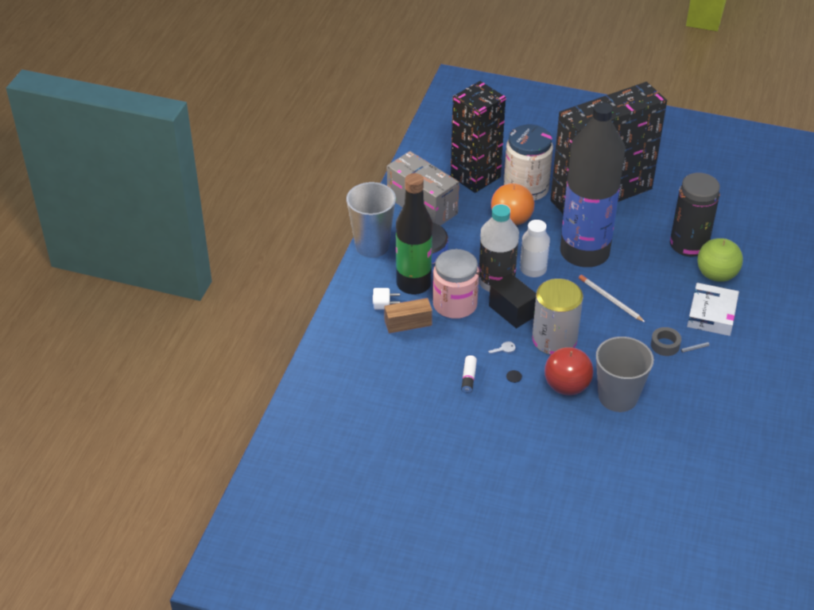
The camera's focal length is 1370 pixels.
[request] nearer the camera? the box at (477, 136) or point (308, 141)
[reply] Between the box at (477, 136) and point (308, 141), the lens is nearest to the box at (477, 136).
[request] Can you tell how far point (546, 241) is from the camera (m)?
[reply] Point (546, 241) sits 2.32 m from the camera.
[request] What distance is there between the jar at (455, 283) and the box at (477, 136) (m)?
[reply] The Euclidean distance from the jar at (455, 283) to the box at (477, 136) measures 0.33 m.
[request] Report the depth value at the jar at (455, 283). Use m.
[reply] Seen from the camera, the jar at (455, 283) lies at a depth of 2.23 m.
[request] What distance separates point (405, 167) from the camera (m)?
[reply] The estimated depth of point (405, 167) from the camera is 2.45 m.
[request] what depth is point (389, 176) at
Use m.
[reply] Point (389, 176) is at a depth of 2.47 m.
